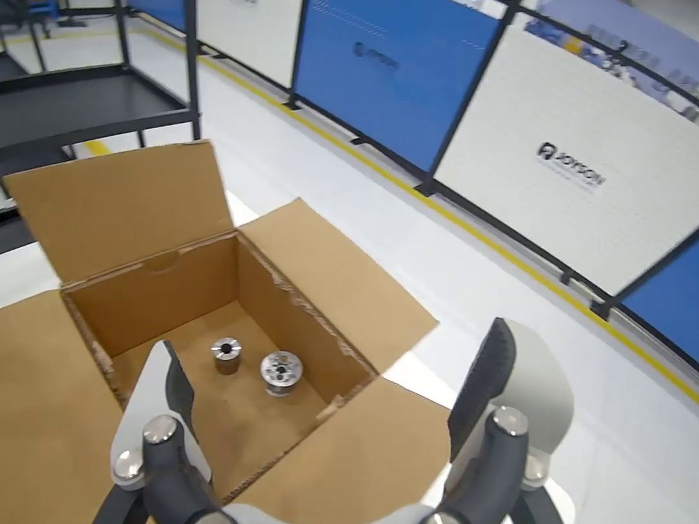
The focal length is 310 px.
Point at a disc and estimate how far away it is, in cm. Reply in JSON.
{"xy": [283, 372], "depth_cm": 47.0}
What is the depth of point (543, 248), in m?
2.210
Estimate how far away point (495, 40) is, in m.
1.745
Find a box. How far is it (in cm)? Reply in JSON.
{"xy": [131, 271], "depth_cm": 38.8}
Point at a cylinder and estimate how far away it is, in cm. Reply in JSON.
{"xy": [226, 354], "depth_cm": 45.2}
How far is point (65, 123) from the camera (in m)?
0.606
